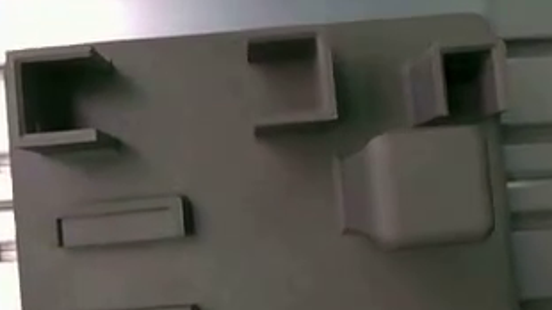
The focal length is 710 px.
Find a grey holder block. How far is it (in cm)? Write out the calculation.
Location: (417, 186)
Edges: (410, 131), (419, 244)
Span in pixels = sqrt((419 - 410)^2 + (244 - 131)^2) = 113 px
Real span: about 2.8 cm
Depth = focal length * real span / span in pixels = 710 * 2.8 / 113 = 17.6 cm
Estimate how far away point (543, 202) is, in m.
0.321
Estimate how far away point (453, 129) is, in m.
0.176
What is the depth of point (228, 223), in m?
0.310
